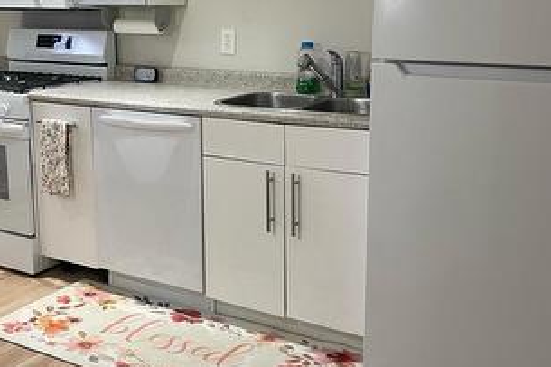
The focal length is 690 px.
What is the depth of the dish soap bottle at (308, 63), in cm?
302.9
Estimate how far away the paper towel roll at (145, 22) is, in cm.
346.3
